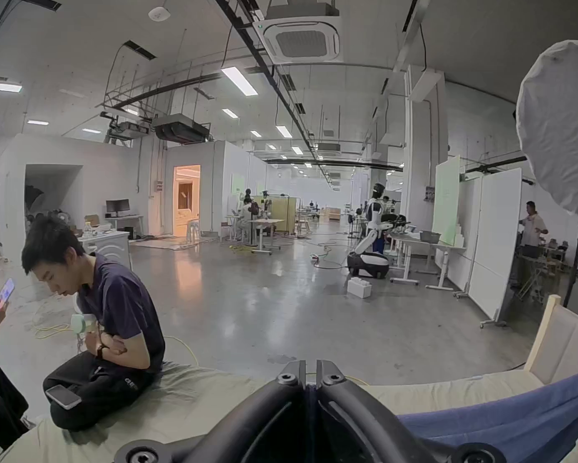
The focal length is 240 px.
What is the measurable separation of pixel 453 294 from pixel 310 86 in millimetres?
6294

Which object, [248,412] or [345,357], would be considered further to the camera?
[345,357]

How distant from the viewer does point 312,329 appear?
7.040 feet

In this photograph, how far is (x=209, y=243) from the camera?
606.8cm

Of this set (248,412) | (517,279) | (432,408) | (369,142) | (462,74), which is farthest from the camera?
(369,142)

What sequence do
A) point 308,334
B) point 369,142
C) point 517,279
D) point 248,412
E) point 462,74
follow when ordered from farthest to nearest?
point 369,142 > point 462,74 > point 517,279 > point 308,334 > point 248,412

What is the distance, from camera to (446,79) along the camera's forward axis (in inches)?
182.20

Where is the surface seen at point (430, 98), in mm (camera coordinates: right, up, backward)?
(3443, 3492, -4740)

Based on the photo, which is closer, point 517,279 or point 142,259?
point 517,279

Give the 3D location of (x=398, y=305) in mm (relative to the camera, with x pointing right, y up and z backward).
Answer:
(1347, -894, -2601)

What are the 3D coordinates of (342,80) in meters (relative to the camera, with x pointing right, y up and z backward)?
(1.328, 4.131, -5.553)

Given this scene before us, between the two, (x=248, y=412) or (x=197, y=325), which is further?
(x=197, y=325)

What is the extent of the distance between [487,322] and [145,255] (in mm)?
6199

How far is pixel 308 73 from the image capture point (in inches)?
218.25

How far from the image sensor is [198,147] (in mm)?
6663

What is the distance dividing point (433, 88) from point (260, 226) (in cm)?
574.8

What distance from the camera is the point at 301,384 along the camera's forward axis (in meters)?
0.080

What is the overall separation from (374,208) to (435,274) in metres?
1.774

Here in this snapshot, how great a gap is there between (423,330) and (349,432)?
251.8 centimetres

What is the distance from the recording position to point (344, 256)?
504.6cm

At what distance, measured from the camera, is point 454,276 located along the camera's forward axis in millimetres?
3199

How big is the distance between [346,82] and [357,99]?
68.3 centimetres

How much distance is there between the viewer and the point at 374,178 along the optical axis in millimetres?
6496
